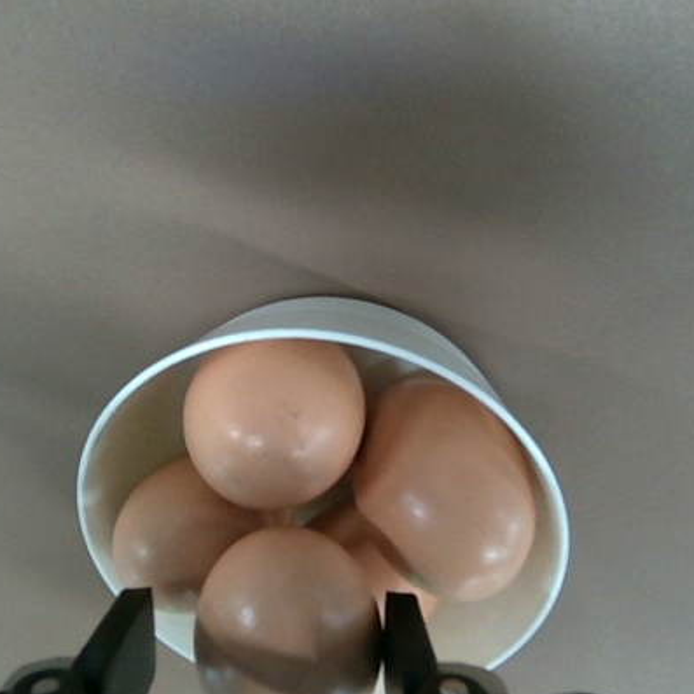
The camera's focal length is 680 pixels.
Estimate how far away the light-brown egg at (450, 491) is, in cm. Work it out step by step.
Real size ≈ 5.1 cm
Opposite edges: (379, 398), (515, 576)
Size in the image = √((515 - 379)² + (576 - 398)²) = 224 px
Distance from the camera = focal length · real size / size in the image = 680 · 5.1 / 224 = 15.5 cm
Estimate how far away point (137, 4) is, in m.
0.150
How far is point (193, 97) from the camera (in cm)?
15.8
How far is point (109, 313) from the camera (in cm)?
19.1
